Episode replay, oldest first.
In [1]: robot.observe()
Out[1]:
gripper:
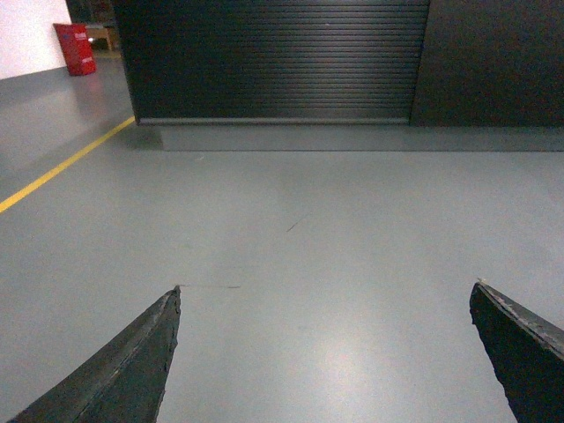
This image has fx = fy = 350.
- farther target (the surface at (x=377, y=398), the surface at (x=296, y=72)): surface at (x=296, y=72)
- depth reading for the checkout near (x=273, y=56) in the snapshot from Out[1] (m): 1.60
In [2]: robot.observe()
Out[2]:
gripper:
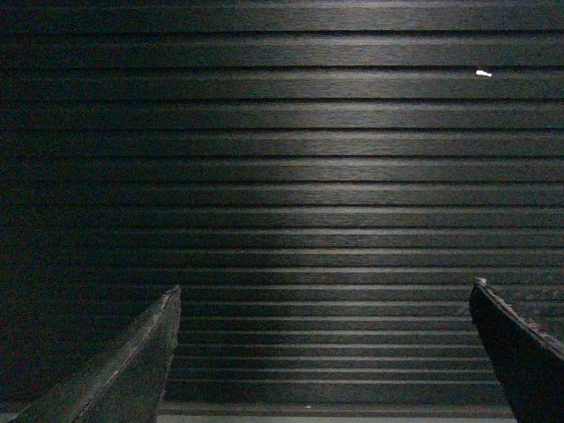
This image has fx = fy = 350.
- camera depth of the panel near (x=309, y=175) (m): 0.29
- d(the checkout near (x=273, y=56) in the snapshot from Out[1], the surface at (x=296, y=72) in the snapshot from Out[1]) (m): 0.12
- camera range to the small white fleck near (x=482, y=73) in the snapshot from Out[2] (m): 0.25
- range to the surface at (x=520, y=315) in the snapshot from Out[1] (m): 0.08
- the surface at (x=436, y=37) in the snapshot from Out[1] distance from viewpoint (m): 1.49
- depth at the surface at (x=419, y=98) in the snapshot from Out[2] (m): 0.26
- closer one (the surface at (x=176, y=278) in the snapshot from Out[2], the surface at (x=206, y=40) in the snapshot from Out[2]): surface at (x=206, y=40) in the snapshot from Out[2]
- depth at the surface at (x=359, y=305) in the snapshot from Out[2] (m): 0.37
